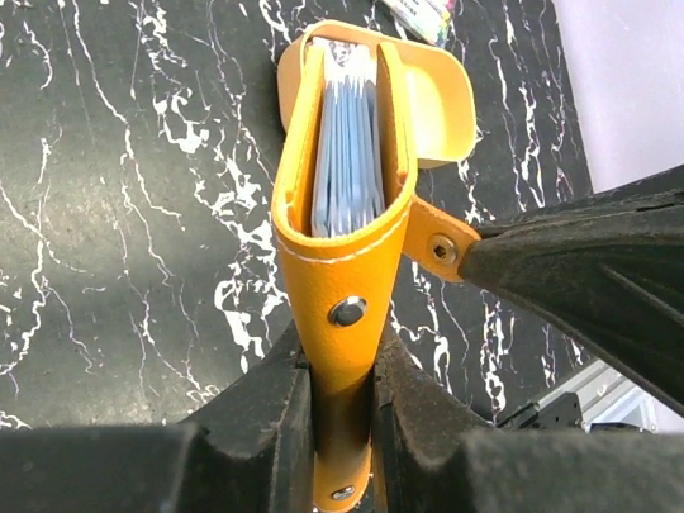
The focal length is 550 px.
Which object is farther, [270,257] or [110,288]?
[270,257]

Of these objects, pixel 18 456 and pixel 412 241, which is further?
pixel 412 241

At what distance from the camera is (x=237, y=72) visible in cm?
41.0

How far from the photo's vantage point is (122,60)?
360 mm

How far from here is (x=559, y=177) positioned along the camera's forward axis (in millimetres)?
660

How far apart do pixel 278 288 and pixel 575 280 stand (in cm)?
29.4

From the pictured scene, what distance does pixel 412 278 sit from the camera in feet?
1.639

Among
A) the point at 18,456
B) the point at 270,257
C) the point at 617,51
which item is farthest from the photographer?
the point at 617,51

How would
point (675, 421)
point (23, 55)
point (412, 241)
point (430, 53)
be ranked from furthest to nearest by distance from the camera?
1. point (675, 421)
2. point (430, 53)
3. point (23, 55)
4. point (412, 241)

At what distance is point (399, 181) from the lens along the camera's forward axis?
0.093 metres

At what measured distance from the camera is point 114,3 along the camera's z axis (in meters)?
0.360

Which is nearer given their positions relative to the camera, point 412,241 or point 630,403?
point 412,241

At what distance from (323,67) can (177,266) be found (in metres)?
0.271

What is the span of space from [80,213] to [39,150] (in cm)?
4.3

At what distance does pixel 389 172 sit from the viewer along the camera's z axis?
0.332ft

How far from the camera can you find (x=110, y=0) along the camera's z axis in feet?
1.177

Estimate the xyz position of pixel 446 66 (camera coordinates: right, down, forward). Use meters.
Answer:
(0.096, -0.173, 0.498)

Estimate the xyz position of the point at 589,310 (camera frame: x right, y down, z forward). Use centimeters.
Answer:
(6.7, 1.5, 14.7)

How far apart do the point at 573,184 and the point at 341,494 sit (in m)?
0.636

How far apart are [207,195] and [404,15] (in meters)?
0.265

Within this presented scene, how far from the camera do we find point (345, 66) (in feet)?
0.427

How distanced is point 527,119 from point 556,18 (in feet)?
0.559

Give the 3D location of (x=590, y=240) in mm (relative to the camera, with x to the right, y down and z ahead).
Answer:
(61, -4, 131)
